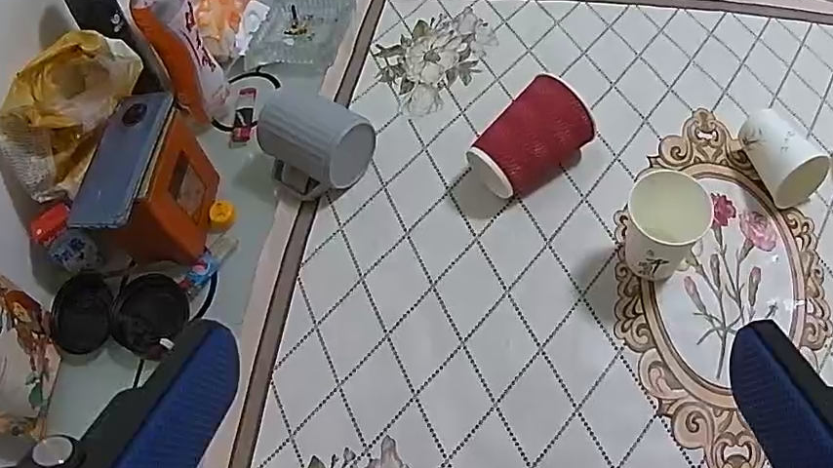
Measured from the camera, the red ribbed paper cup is 57.7 centimetres away.
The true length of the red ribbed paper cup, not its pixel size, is 12.5 centimetres.
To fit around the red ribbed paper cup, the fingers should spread 7.8 centimetres.
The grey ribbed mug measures 12.6 centimetres across.
